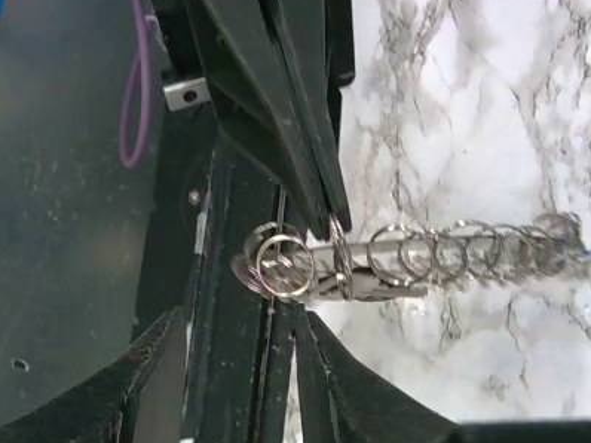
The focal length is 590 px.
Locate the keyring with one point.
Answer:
(425,256)

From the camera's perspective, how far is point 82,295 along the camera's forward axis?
531 mm

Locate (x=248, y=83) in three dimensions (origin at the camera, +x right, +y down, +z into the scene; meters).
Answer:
(-0.017, -0.048, 0.205)

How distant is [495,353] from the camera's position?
370mm

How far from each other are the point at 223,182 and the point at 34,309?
0.236m

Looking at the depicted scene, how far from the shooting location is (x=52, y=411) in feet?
0.275

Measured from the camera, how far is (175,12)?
0.689 feet

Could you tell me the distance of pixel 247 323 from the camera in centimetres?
45.3

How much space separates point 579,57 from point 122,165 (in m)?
0.386

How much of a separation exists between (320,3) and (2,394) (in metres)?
0.523

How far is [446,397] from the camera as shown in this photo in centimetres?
37.6

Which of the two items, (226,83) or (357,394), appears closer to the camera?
(357,394)

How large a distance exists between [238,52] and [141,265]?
0.357 metres

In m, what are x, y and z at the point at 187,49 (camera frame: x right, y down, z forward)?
(-0.042, -0.067, 0.228)

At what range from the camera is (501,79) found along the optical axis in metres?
0.413

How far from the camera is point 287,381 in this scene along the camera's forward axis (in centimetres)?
42.5

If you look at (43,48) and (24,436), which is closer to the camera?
(24,436)

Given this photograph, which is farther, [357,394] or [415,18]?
[415,18]
